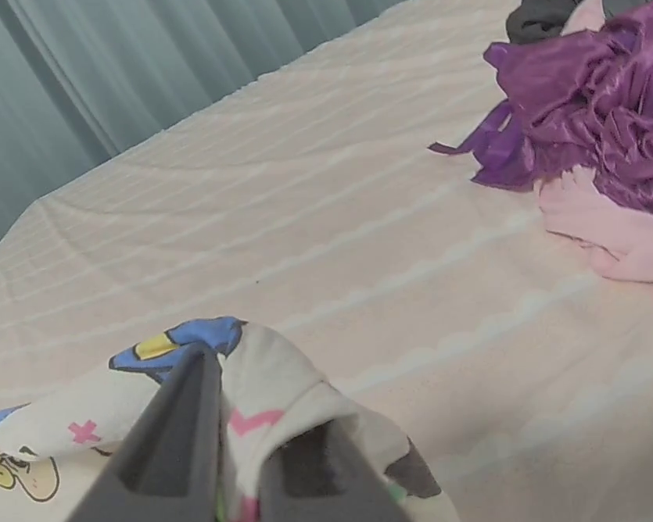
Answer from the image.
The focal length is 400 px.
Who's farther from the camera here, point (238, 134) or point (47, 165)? point (47, 165)
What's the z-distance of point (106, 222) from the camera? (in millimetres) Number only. 724
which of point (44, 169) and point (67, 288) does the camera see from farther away point (44, 169)
